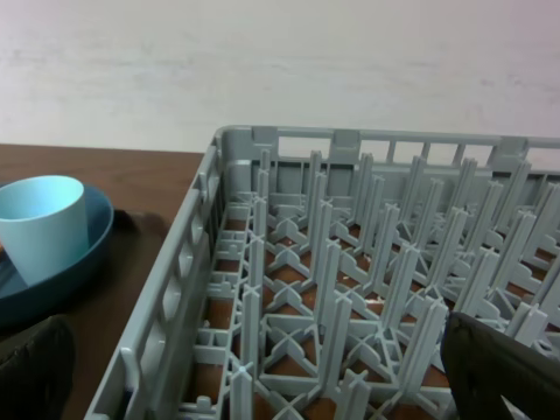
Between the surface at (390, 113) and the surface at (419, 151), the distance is 86 mm.
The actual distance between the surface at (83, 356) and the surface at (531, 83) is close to 628 mm.
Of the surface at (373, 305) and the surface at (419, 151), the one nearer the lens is the surface at (373, 305).
